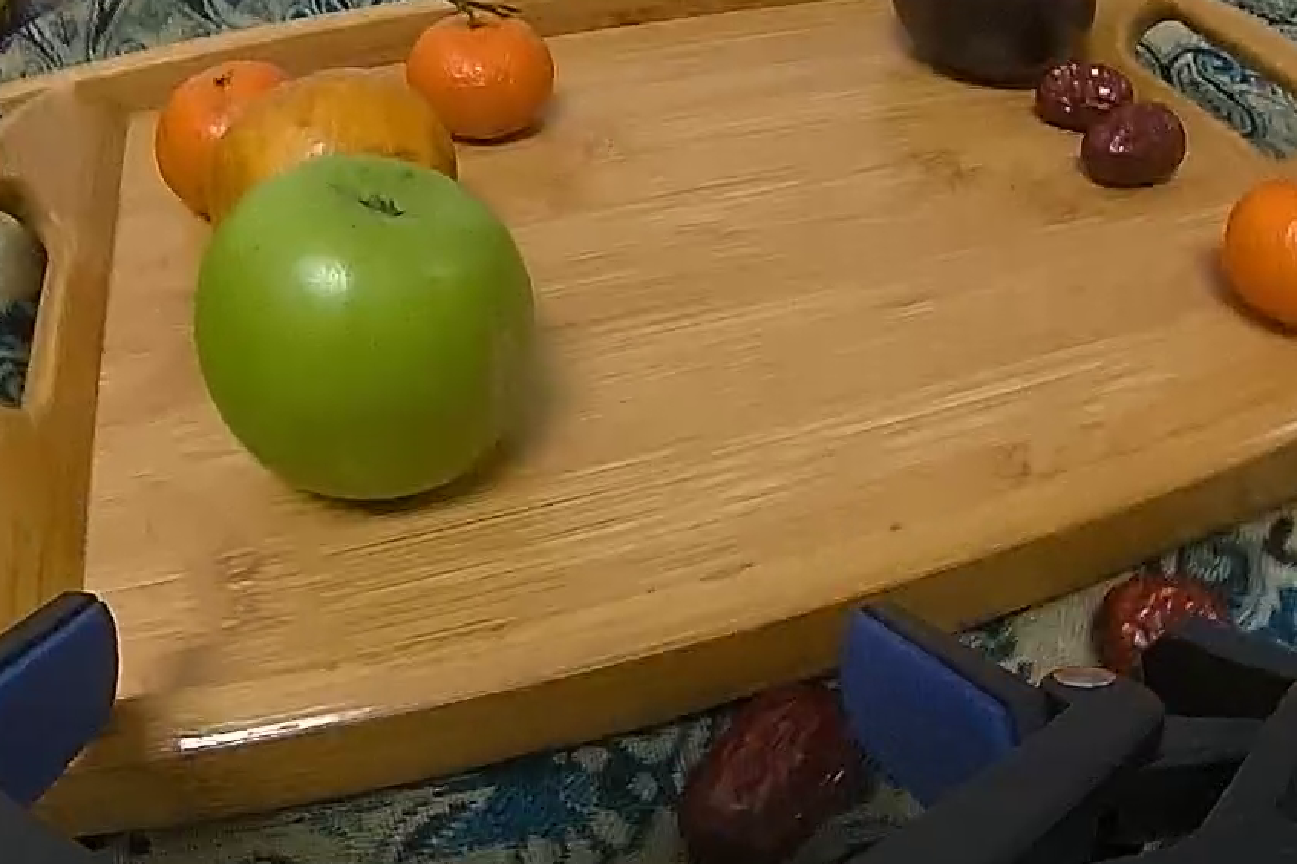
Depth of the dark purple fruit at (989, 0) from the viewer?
Around 303 mm
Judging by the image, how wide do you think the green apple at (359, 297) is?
Around 57 mm
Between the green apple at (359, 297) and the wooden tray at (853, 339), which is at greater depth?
The wooden tray
